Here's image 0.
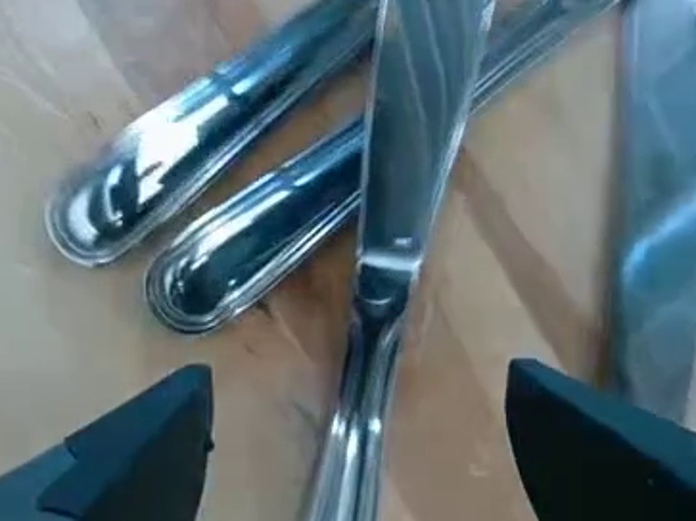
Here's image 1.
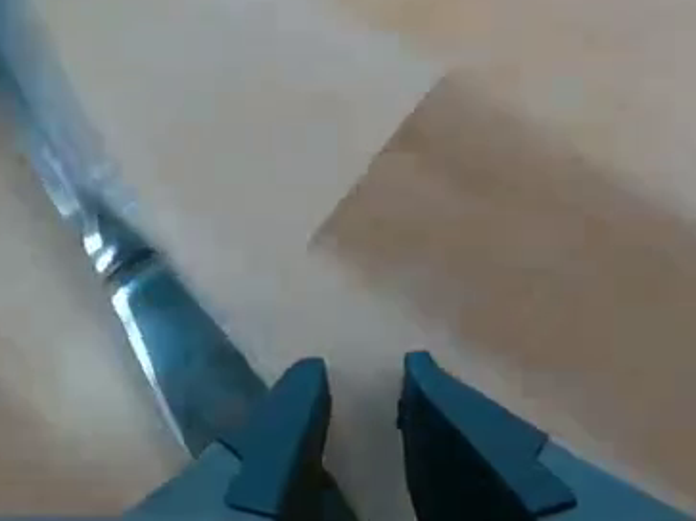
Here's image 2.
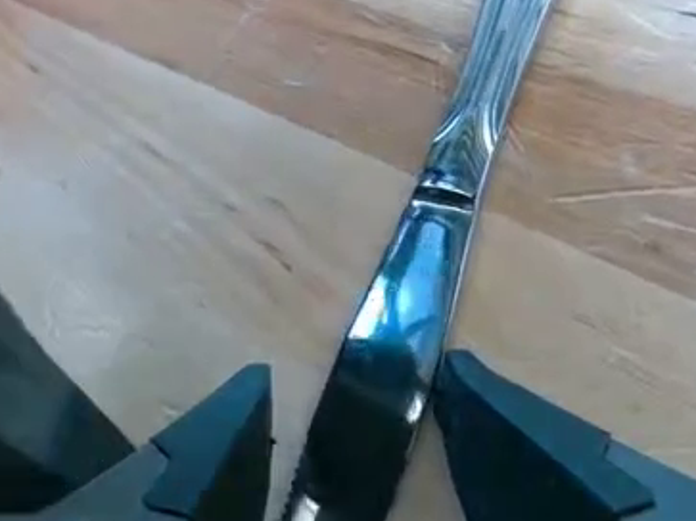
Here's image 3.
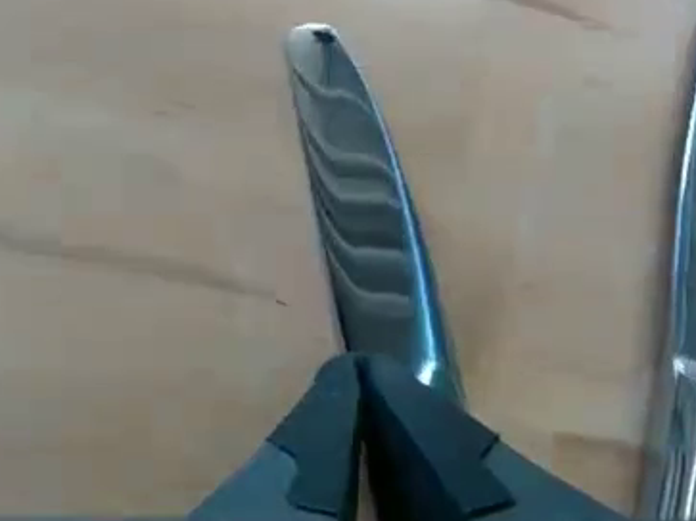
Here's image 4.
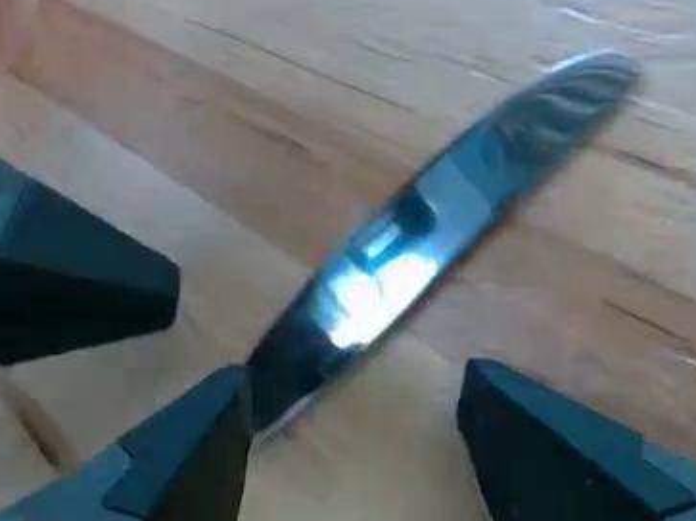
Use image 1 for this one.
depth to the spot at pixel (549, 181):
11.6 cm
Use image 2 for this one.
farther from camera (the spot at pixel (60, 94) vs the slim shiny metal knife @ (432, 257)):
the spot at pixel (60, 94)
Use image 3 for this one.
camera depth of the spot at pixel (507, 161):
12.5 cm
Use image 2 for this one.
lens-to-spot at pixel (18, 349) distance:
9.8 cm
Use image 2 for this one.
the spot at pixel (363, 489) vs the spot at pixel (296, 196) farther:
the spot at pixel (296, 196)
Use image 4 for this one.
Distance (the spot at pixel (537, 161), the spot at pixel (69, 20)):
15.8 cm
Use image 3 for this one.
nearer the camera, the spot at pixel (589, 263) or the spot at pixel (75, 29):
the spot at pixel (75, 29)
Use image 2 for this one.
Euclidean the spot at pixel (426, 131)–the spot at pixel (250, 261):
4.2 cm
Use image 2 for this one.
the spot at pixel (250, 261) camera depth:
12.3 cm
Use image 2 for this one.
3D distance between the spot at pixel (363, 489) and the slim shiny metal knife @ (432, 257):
4.0 cm
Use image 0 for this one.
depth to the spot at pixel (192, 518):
9.1 cm
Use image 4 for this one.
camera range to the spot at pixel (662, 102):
10.3 cm
